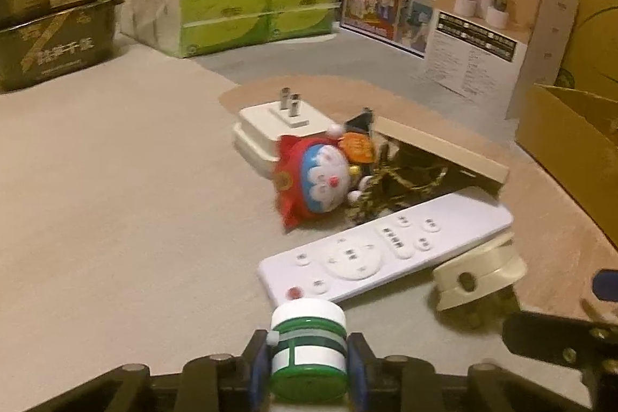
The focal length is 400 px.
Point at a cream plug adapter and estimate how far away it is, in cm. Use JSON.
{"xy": [480, 279], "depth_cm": 16.7}
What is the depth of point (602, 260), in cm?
24.1
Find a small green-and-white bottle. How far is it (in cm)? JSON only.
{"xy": [308, 352], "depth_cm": 13.6}
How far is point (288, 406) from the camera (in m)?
0.153
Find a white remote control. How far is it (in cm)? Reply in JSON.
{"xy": [386, 247], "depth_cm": 20.4}
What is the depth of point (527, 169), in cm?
32.0
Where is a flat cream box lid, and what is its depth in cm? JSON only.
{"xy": [445, 150], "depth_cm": 22.0}
